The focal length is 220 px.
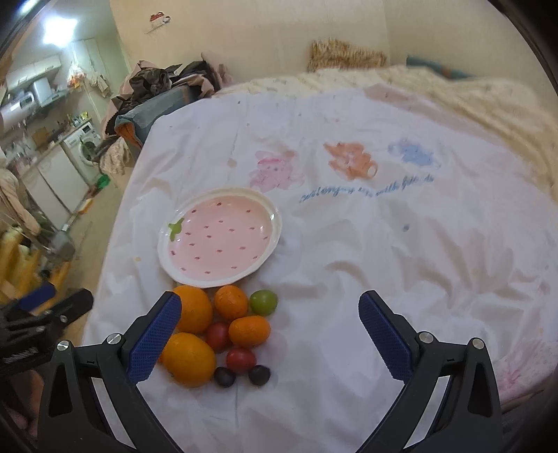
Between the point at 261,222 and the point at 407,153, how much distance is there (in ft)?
1.157

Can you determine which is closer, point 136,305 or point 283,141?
point 136,305

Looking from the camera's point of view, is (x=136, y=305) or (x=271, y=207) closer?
(x=136, y=305)

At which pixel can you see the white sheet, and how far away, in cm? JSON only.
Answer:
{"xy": [384, 244], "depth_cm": 26.6}

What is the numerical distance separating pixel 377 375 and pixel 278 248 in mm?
210

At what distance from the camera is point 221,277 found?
285 millimetres

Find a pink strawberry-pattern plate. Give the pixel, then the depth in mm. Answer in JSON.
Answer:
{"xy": [220, 237], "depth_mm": 342}

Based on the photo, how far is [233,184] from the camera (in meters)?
0.417

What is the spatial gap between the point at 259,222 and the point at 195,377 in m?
0.247

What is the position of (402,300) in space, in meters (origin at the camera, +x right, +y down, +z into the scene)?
(0.157, 0.082, 0.211)

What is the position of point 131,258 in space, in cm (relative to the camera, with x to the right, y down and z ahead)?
(-23.2, 4.5, 30.3)

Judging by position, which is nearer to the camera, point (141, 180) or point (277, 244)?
point (277, 244)

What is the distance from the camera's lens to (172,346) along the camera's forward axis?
0.601 ft

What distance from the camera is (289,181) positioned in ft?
1.313

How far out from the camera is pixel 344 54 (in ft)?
3.594

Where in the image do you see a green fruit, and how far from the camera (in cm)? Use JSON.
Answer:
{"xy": [263, 302], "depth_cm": 23.7}

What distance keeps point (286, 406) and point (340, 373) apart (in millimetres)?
61

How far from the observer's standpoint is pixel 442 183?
0.967 ft

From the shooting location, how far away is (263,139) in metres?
0.519

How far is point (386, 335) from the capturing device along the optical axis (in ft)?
0.237
